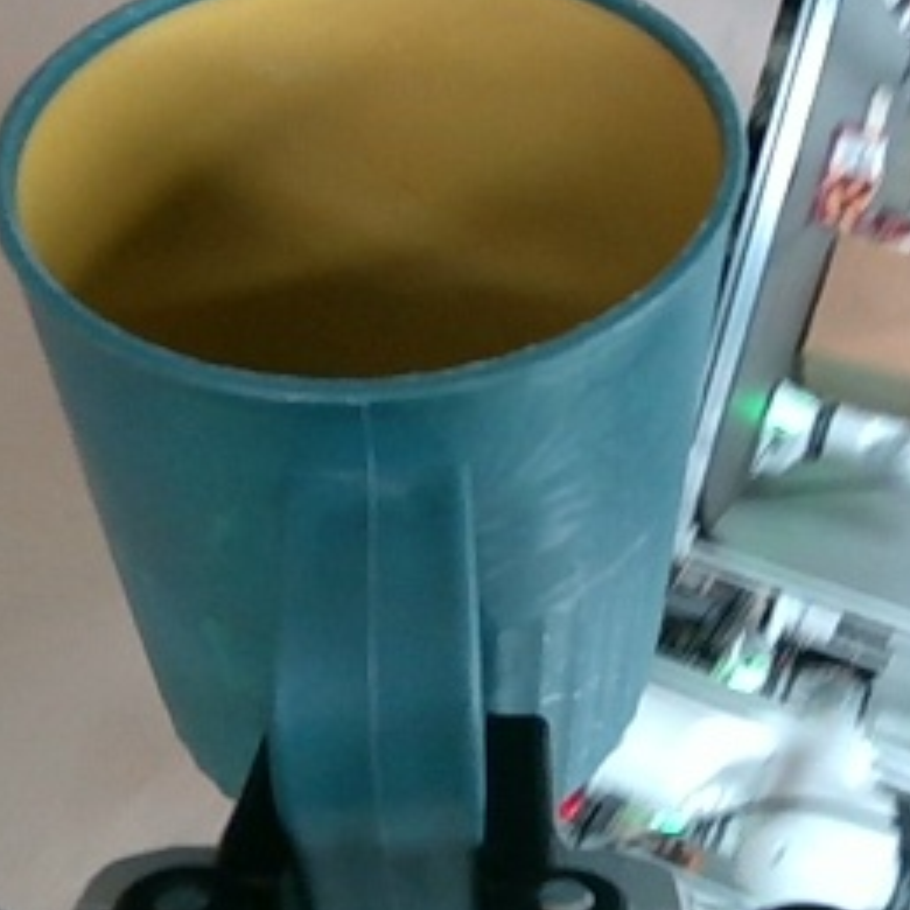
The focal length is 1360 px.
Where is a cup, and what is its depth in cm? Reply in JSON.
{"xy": [358, 218], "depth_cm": 18.9}
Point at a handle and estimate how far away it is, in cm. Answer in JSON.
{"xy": [376, 715], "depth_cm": 11.1}
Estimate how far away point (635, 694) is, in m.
0.173
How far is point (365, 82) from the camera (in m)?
0.179
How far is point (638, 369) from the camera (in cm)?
13.0
